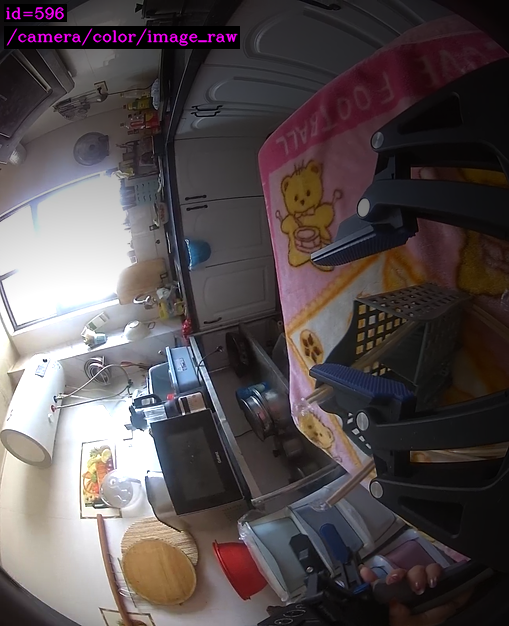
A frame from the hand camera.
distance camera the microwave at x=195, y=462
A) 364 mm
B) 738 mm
B
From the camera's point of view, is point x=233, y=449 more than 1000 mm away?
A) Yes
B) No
B
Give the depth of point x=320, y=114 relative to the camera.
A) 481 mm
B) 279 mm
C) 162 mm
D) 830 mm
B
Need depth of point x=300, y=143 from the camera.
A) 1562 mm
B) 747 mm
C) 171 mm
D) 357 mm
D
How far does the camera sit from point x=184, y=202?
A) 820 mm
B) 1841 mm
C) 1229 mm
C
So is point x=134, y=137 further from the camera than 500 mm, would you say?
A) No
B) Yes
B
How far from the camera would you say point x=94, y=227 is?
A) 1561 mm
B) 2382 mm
A
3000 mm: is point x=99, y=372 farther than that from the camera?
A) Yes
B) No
B
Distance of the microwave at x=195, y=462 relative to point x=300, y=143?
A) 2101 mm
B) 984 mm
B
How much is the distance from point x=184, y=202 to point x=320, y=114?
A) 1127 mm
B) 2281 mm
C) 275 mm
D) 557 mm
A
